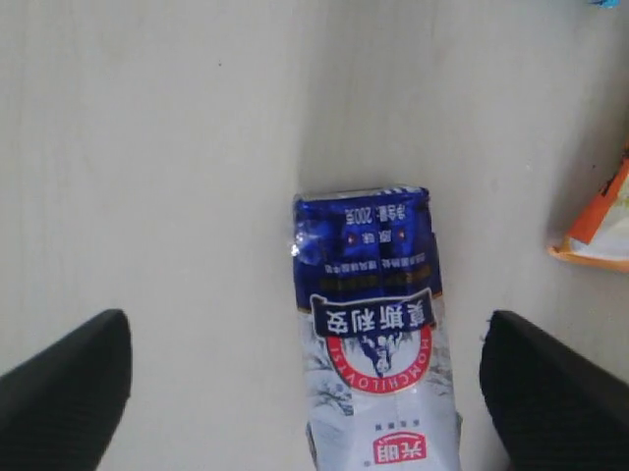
The actual distance between the spot at (357, 236) and the blue-white carton seen at (371, 314) is close to 2.6 cm.
The actual distance between the spot at (177, 90) and the spot at (73, 281) is close to 8.9 cm.
The actual distance between the spot at (571, 126) and the spot at (441, 436) is close to 13.7 cm.
The actual distance between the spot at (240, 415) and the spot at (288, 439) is close to 2.3 cm.
From where the picture was taken, the spot at (571, 126) is about 20.7 cm away.
The z-distance from the camera to the blue-white carton seen at (371, 314) is 16.2 cm.
Weighing the spot at (177, 90) against the spot at (441, 436) for camera distance, the nearer is the spot at (441, 436).
As for the spot at (357, 236) and the spot at (240, 415), the farther away is the spot at (240, 415).
